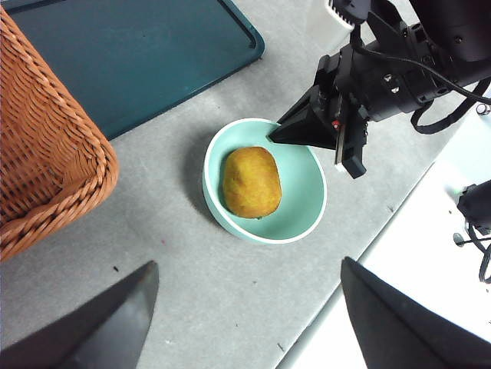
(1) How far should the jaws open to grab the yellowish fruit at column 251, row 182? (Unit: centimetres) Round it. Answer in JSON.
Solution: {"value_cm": 6}
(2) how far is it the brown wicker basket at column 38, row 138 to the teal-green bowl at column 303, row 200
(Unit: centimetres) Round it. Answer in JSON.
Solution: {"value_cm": 24}
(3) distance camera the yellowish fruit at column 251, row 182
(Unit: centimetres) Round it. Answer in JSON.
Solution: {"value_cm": 31}
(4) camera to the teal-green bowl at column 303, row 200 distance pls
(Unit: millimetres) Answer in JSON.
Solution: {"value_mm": 345}
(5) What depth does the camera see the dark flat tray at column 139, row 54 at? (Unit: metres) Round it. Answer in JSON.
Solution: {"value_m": 0.36}
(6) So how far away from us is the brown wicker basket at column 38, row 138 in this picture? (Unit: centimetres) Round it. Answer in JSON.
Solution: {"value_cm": 28}
